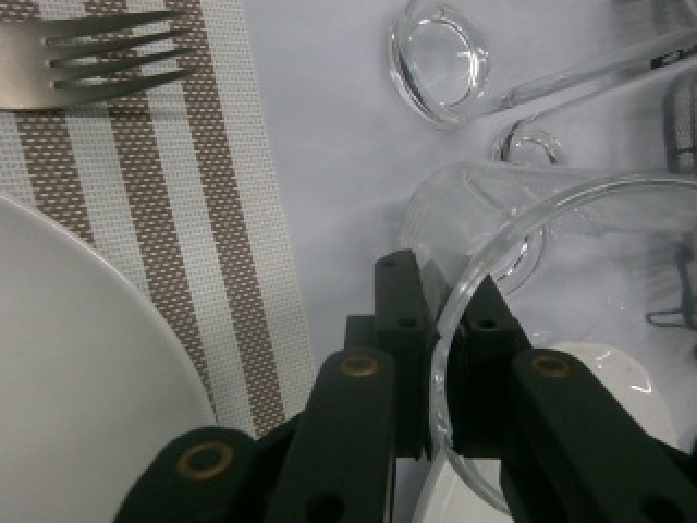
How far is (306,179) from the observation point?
17.8 centimetres

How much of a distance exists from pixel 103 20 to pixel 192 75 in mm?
28

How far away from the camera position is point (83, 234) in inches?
5.58

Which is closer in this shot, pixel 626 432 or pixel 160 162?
pixel 626 432

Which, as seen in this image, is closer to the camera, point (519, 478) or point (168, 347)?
point (519, 478)

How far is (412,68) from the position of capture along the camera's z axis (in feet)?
0.63

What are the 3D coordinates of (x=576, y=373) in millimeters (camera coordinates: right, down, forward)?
(34, 17, 68)

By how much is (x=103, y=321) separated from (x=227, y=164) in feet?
0.21

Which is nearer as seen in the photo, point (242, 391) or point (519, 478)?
point (519, 478)

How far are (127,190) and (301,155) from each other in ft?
0.20

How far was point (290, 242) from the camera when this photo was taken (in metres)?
0.17

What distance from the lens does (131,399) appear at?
0.455ft

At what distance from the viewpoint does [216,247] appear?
6.33 inches

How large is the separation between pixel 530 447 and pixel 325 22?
171mm

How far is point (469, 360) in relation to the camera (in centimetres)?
7.9

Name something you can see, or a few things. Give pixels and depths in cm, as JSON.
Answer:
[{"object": "fork", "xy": [49, 59], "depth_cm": 13.7}]

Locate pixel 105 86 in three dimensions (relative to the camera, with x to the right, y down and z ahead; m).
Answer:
(-0.072, -0.052, 0.144)

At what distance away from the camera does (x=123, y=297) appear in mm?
132
